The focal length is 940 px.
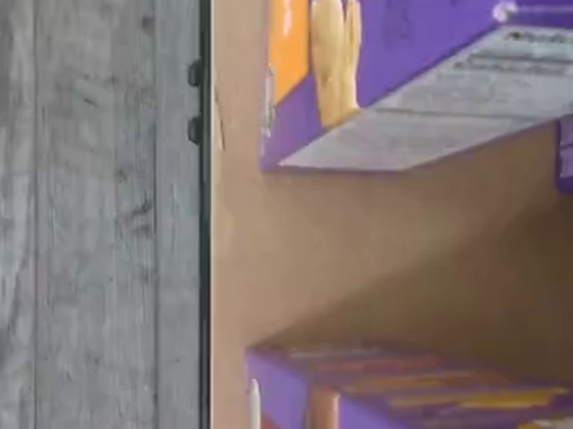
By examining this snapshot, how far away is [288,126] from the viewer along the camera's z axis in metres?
0.265

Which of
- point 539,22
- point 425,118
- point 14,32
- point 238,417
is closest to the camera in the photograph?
point 539,22

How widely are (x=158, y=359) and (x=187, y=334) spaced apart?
1.5cm

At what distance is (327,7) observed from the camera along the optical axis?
0.711ft

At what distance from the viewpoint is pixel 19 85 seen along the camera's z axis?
37.3cm

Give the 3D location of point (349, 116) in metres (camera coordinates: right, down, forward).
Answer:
(0.014, -0.021, 0.203)

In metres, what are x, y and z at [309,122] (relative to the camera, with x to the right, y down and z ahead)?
(0.006, -0.023, 0.239)

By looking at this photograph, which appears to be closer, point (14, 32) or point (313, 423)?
point (313, 423)

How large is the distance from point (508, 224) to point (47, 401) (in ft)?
0.617

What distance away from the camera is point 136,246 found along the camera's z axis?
378 mm

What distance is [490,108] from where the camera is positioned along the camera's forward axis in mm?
189

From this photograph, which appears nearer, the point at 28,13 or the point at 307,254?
the point at 307,254

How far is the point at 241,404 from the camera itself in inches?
12.33

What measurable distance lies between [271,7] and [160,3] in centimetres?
10.5

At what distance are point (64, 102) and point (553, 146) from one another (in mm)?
188

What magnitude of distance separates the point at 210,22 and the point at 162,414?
156 millimetres

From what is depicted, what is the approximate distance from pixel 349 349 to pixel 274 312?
0.131 feet

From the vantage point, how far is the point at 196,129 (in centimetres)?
33.3

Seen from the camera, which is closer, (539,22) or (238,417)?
(539,22)

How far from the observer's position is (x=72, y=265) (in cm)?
37.3

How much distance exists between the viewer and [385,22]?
17.4cm

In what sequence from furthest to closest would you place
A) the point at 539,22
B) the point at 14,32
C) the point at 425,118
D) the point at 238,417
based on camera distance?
the point at 14,32, the point at 238,417, the point at 425,118, the point at 539,22

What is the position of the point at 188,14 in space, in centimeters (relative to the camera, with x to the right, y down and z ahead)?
(-4.0, -8.2, 38.8)
